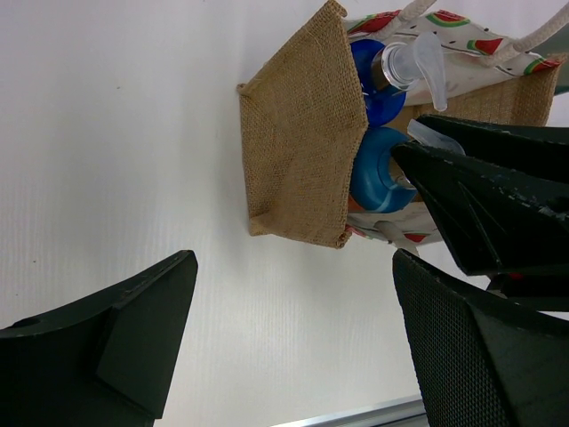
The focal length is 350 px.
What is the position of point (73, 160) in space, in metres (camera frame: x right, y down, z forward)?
(-0.168, -0.042, 0.267)

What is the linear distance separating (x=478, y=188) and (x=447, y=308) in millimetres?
85

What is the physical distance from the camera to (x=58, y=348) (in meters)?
0.07

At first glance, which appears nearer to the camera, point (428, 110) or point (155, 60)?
point (155, 60)

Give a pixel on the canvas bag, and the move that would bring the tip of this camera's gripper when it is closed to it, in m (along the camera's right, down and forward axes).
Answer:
(298, 151), offset (0.006, -0.066, 0.114)

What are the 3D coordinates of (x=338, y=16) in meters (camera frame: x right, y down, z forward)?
(0.026, -0.104, 0.182)

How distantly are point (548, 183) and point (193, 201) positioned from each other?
0.825 feet

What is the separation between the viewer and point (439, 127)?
0.18m

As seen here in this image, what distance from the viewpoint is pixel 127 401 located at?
0.298 ft

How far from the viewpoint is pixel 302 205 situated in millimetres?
249

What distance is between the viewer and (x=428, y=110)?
378mm

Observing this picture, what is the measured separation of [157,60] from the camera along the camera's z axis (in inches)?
11.52

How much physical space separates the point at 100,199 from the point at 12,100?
0.301ft

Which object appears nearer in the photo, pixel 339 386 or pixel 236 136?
pixel 236 136

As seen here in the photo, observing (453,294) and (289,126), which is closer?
(453,294)

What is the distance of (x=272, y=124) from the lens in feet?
0.96

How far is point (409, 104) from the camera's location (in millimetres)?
367

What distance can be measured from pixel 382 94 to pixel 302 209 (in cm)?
9.2
